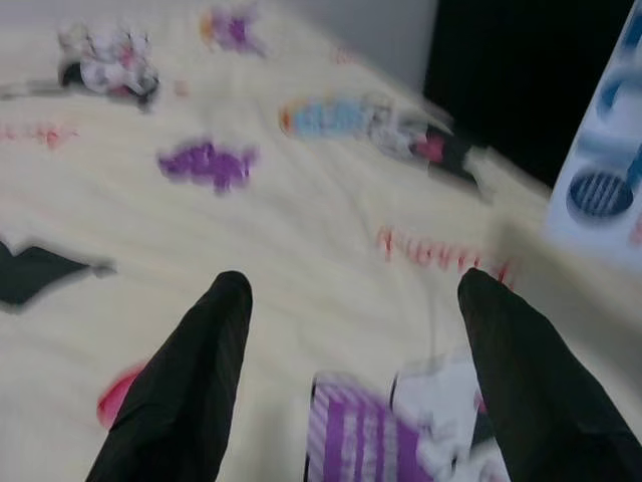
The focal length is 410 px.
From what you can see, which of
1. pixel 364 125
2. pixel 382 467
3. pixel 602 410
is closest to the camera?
pixel 602 410

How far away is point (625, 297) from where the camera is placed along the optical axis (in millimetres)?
390

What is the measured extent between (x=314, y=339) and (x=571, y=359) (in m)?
0.258

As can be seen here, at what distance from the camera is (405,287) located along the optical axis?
0.352 meters

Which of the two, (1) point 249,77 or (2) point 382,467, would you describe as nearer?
(2) point 382,467

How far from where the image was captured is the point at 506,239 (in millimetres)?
417

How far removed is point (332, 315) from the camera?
333mm

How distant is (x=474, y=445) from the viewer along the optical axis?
27.1cm

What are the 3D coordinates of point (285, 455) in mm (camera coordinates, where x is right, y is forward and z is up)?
(-25, 259, -136)

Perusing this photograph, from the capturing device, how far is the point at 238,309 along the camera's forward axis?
0.092 meters

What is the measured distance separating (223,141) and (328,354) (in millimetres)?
303

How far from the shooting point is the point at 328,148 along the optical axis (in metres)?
0.497

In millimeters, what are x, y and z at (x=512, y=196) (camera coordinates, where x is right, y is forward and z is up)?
(216, 473, 52)

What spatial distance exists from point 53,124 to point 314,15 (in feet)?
1.831

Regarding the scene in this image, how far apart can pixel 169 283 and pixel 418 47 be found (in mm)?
926

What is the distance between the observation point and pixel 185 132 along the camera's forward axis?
0.502m

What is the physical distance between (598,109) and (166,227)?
360 mm

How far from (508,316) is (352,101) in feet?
1.815

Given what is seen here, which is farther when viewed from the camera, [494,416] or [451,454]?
[451,454]

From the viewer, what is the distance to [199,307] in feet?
0.286

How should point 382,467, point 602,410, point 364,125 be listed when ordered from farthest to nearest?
1. point 364,125
2. point 382,467
3. point 602,410

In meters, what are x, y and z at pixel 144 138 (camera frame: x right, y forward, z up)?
(-0.219, 0.494, 0.125)
